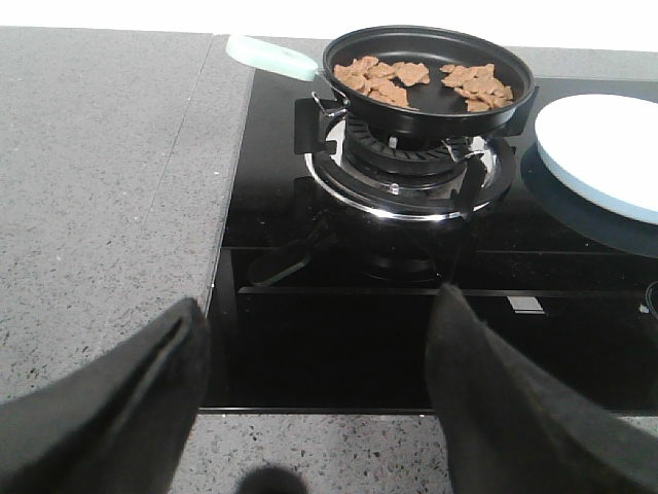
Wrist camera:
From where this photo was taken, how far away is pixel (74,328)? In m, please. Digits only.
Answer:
0.311
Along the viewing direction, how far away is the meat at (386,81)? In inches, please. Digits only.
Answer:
16.2
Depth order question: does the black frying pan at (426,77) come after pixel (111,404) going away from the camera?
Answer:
Yes
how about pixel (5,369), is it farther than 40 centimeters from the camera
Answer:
No
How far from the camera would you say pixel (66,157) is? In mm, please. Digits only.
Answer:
441
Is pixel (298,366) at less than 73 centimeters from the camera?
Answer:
Yes
